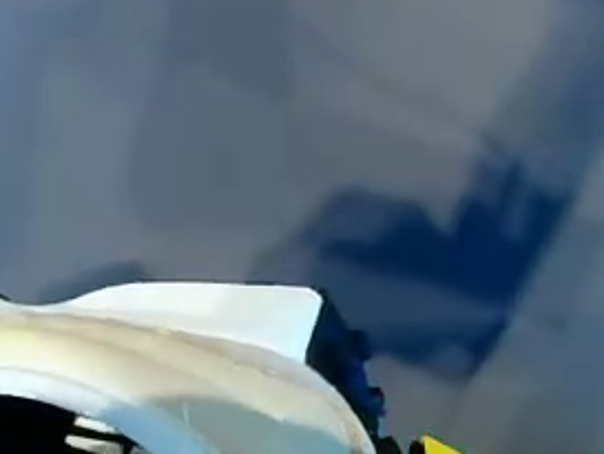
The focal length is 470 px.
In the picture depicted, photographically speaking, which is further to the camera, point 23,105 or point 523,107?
point 23,105

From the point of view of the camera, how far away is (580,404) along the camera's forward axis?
35.4 centimetres

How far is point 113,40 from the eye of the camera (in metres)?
0.430

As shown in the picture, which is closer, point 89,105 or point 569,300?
point 569,300

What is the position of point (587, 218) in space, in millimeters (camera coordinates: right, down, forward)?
(262, -12, 376)

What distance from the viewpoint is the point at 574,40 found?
400 mm

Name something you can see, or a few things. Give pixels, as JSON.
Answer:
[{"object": "shoe", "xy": [122, 386]}]

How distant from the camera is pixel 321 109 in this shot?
0.404 meters

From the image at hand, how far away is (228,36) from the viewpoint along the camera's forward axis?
1.378ft

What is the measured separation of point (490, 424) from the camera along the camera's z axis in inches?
14.15

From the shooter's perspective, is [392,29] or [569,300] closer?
[569,300]

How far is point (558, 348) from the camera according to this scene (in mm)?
363

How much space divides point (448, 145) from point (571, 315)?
193 millimetres

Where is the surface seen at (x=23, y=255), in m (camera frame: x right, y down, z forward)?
(-0.282, 0.023, 0.409)

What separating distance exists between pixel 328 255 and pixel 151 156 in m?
0.185

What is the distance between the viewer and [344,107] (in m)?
0.403

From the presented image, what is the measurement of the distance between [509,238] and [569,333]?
0.106 m

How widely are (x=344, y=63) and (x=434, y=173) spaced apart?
0.131 metres
